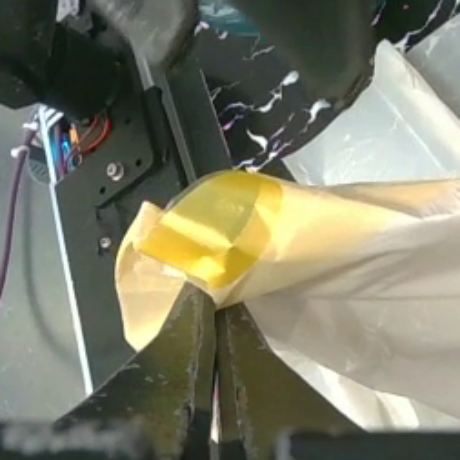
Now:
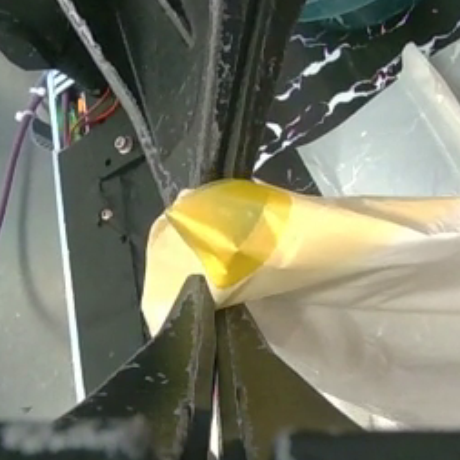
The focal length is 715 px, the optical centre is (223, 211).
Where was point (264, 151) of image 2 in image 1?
[251, 164]
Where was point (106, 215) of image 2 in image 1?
[105, 243]
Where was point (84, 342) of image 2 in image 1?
[95, 372]
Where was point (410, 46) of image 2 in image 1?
[383, 44]
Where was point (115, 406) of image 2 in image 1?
on the gripper
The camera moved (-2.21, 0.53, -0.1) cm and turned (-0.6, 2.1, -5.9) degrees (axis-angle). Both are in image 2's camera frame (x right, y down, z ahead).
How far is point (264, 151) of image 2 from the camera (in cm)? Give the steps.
Match in image 1: (251, 164)
Lens distortion: small
Corrected for the turn = (251, 164) rotated by (0.6, -2.1, 5.9) degrees = (230, 158)
Disparity in x = 230 - 264 = -34 px
Pixels from centre = 230 - 223 = 7 px
Depth = (focal length * move right - pixels from centre * move ahead) / disparity = (715 * (-2.21) - 7 * (-0.1)) / (-34) = (-1580.15 - (-0.7)) / (-34) = -1579.45 / (-34) = 46.5 cm
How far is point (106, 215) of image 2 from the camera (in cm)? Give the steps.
Match in image 1: (105, 243)
Lens distortion: small
Corrected for the turn = (105, 243) rotated by (0.6, -2.1, 5.9) degrees = (76, 222)
Disparity in x = 76 - 106 = -30 px
Pixels from centre = 76 - 223 = -147 px
Depth = (focal length * move right - pixels from centre * move ahead) / disparity = (715 * (-2.21) - (-147) * (-0.1)) / (-30) = (-1580.15 - 14.7) / (-30) = -1594.85 / (-30) = 53.2 cm
